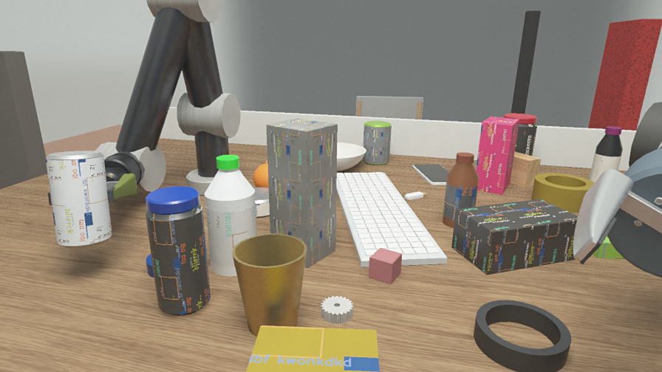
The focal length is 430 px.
> Of the phone at column 432, row 173 and the box at column 304, row 183, which is a longer way from the camera?
the phone
> Determine whether the can at column 79, row 198 is positioned farther from the camera than the bottle at column 607, row 153. (Y/N)
N
> Guess how far point column 332, row 199 is from the lens.
~64.0 centimetres
> Say which is nearer to the lens: point column 609, row 353 or point column 348, row 207.
point column 609, row 353
> How far does point column 330, row 357 lie from the point of view of this shot?
~39.8 centimetres
> Camera distance of point column 311, row 273?
~61.2 centimetres
> how far away is point column 250, row 311 from the camera in this shot
~46.6 centimetres
